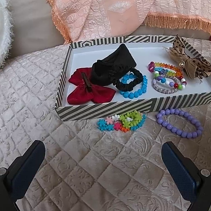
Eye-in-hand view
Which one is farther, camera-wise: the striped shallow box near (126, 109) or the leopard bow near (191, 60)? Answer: the leopard bow
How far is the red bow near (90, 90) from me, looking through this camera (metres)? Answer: 0.245 m
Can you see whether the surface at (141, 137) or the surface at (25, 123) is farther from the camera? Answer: the surface at (25, 123)
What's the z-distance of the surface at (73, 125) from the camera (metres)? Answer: 0.219 m
